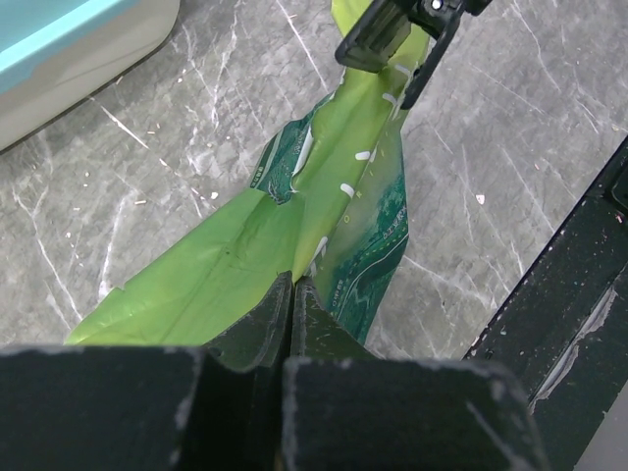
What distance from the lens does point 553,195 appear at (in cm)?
36.1

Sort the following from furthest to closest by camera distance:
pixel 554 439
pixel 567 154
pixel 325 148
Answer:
pixel 567 154, pixel 554 439, pixel 325 148

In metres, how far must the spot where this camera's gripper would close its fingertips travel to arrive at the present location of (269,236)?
0.037

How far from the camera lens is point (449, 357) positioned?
32.4 cm

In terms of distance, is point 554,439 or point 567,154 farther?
point 567,154

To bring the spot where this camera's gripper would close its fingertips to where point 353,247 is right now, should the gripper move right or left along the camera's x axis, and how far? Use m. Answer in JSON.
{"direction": "right", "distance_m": 0.027}

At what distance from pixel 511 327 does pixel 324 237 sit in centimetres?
25.1

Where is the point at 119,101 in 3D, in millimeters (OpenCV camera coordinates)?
(-181, -128, 356)

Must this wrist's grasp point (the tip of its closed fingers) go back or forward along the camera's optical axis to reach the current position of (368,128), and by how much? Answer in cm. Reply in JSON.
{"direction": "forward", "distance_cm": 2.4}

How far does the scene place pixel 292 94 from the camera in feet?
1.208

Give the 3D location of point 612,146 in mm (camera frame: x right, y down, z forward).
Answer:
(298, -91, 377)

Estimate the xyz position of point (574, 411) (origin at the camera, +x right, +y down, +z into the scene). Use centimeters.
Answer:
(21.8, 14.4, 31.6)

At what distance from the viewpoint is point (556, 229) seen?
1.162ft

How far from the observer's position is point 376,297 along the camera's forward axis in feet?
0.843

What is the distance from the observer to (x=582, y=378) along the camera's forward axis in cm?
32.2

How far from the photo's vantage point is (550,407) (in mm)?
315

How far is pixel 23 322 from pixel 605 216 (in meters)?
0.523

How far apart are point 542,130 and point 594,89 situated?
0.078 m

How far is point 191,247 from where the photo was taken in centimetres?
18.0

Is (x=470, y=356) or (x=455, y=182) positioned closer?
(x=470, y=356)

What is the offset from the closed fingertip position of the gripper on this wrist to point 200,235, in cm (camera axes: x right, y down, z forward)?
(-4.8, -1.9, 3.4)

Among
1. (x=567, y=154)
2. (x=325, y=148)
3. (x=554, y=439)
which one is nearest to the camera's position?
(x=325, y=148)

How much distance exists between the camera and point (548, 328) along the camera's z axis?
33.2 centimetres

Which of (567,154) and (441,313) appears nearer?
(441,313)

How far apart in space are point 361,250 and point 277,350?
135 mm

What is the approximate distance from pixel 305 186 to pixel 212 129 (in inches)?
8.63

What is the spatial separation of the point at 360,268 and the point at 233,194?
0.170m
